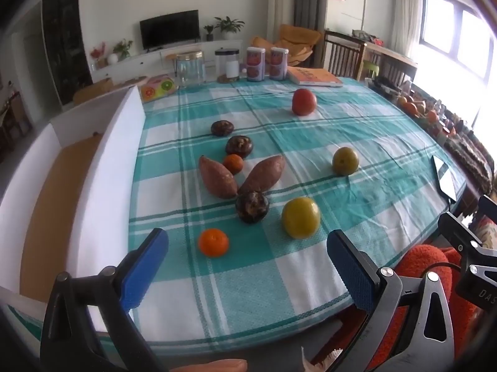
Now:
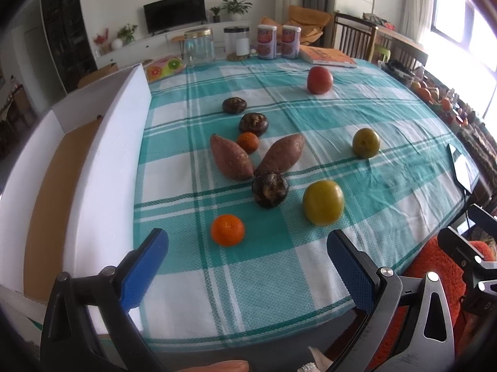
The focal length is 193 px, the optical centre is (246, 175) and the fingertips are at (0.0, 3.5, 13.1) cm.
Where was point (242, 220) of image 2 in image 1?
[227, 234]
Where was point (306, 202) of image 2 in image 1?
[285, 217]
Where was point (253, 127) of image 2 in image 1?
[238, 149]
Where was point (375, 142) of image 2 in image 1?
[354, 160]
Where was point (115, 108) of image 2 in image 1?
[113, 128]
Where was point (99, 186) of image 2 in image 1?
[99, 200]
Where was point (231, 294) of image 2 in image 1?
[217, 300]
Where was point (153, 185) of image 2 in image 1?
[146, 201]
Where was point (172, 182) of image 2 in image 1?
[163, 198]
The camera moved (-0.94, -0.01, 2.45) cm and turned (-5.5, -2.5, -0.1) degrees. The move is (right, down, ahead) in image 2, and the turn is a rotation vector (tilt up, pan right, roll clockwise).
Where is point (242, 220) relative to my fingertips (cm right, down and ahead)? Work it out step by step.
Same point in image 1: (227, 234)
Lens distortion: small
Without the rotation = (227, 234) rotated by (5.5, 2.5, 0.1) degrees = (236, 214)
Disparity in x = 236 - 242 = -6 px, too small to triangulate
Estimated depth ~ 21.7 cm
Right of the camera ~ -0.4 cm
Down from the camera ~ 5.3 cm
From the fingertips = (right, down, depth) - fingertips = (-0.4, 5.3, 21.7) - (0.0, 3.5, 13.1) = (-0.4, 1.8, 8.6) cm
Between the fingers? no
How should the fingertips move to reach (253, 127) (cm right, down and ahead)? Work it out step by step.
Same point in image 1: (238, 149)
Lens distortion: small
Without the rotation = (238, 149) rotated by (5.5, 2.5, 0.1) degrees = (246, 130)
Disparity in x = 246 - 253 = -7 px, too small to triangulate
Estimated depth ~ 28.8 cm
Right of the camera ~ 1.1 cm
Down from the camera ~ -7.4 cm
From the fingertips = (right, down, depth) - fingertips = (1.1, -7.4, 28.8) - (0.0, 3.5, 13.1) = (1.1, -10.9, 15.7) cm
Between the fingers? no
